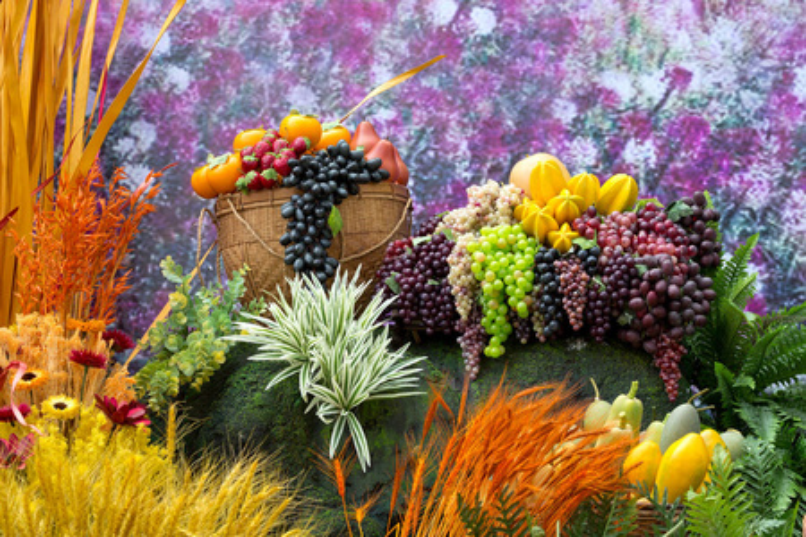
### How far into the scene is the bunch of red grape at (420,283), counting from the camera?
211 cm

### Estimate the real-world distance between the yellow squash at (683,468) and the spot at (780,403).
50 cm

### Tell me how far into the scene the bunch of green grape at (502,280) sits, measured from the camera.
203 cm

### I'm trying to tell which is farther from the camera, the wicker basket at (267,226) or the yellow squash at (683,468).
the wicker basket

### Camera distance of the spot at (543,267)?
200 cm

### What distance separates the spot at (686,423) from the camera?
173 cm

